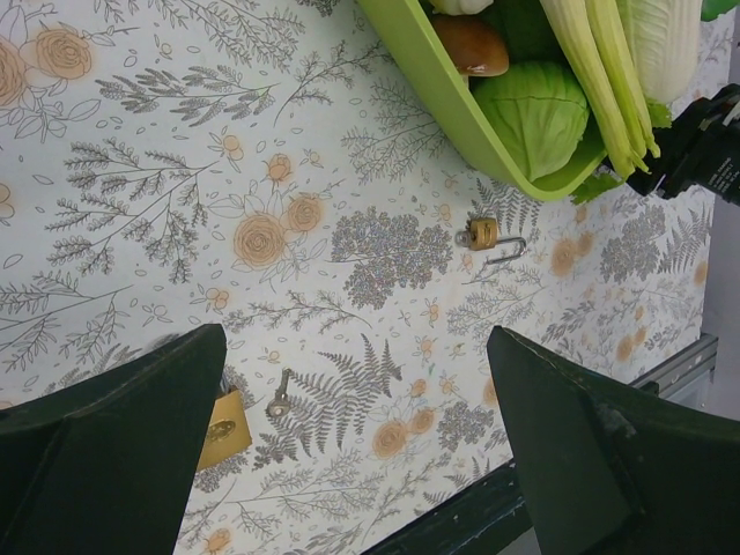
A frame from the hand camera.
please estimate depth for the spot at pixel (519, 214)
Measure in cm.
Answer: 47.6
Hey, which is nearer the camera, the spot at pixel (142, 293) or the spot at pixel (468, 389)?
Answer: spot at pixel (142, 293)
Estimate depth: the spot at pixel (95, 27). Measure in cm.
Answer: 26.1
